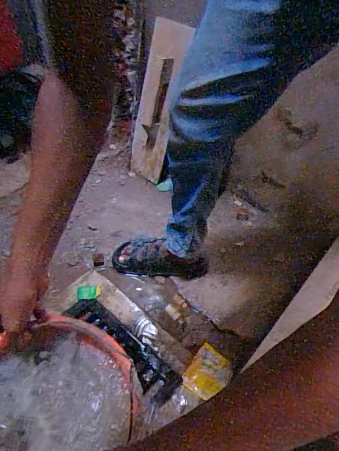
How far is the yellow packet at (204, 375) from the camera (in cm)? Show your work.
Edge pixels: (222, 355), (191, 392)
Actual size ≈ 12.0 cm
Size in pixels = √((222 − 191)² + (392 − 355)²) = 48 px
Focal length ≈ 350 px
Distance = focal length × actual size ÷ size in pixels = 350 × 12.0 ÷ 48 = 87.5 cm
